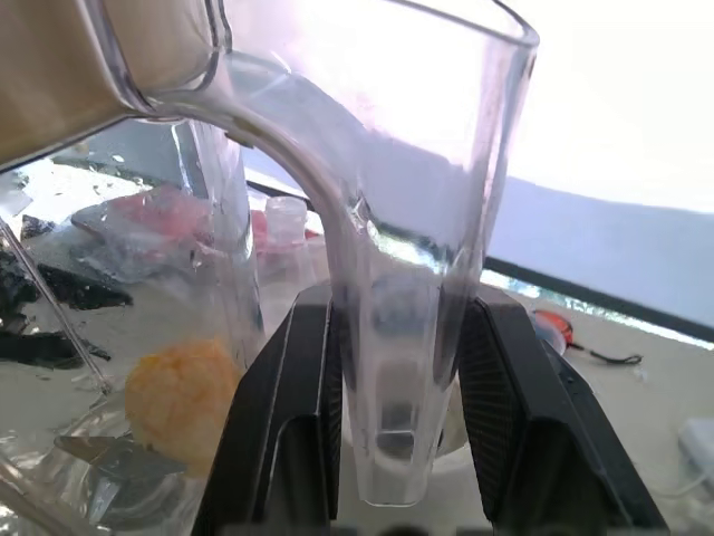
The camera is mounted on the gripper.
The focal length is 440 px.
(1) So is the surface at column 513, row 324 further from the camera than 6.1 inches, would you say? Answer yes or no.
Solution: no
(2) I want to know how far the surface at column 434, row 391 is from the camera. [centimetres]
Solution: The depth is 8.8 centimetres.
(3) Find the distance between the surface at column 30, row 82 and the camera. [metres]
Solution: Its depth is about 0.073 metres.
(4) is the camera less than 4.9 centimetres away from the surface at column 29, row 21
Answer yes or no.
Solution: no
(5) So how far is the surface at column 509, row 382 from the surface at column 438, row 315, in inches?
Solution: Looks like 0.8 inches.
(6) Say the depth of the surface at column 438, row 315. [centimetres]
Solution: Roughly 8.0 centimetres.
